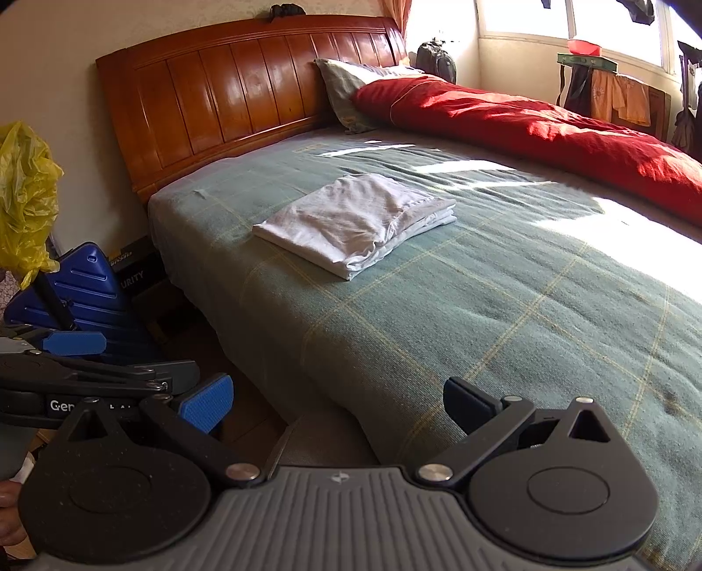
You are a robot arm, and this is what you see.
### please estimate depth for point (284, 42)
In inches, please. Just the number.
40.0

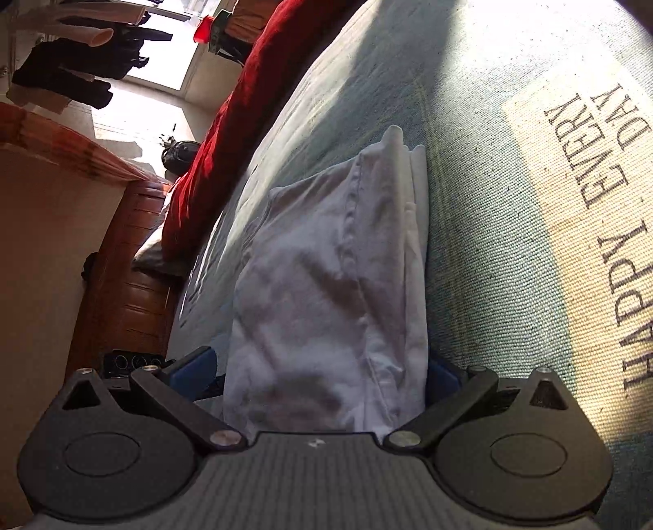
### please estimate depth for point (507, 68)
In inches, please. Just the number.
4.5

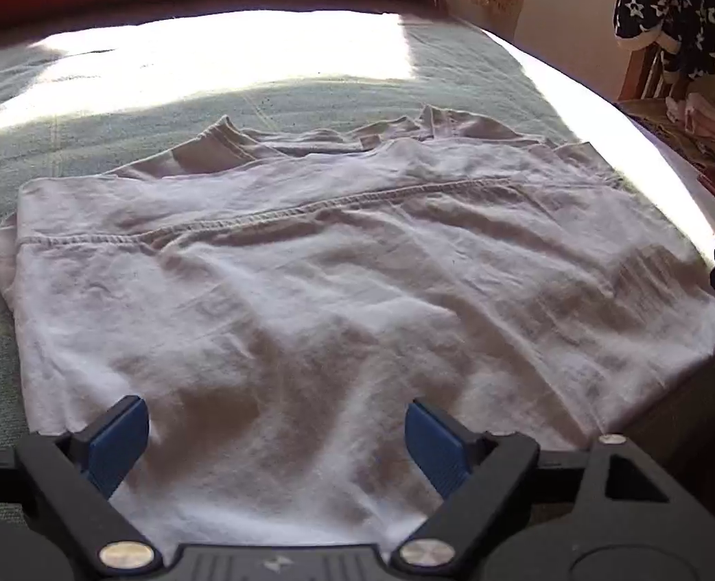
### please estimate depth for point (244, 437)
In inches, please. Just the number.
7.2

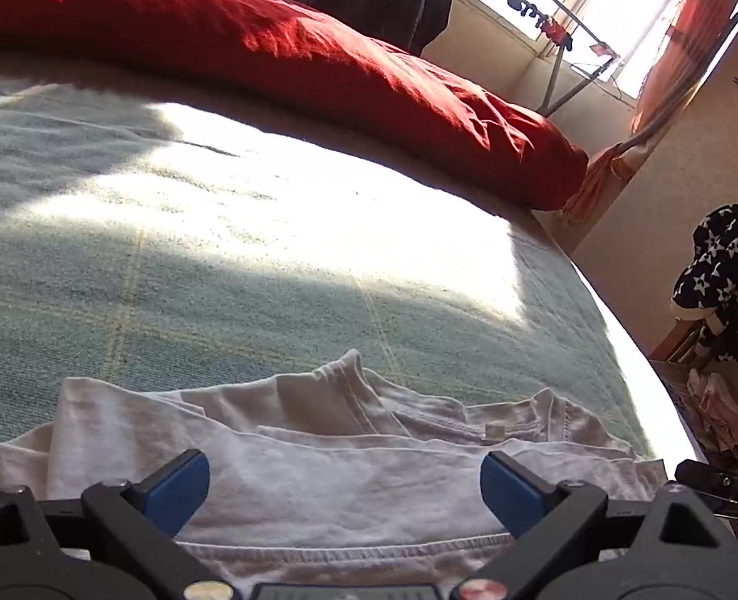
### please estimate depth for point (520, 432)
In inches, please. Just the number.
11.4

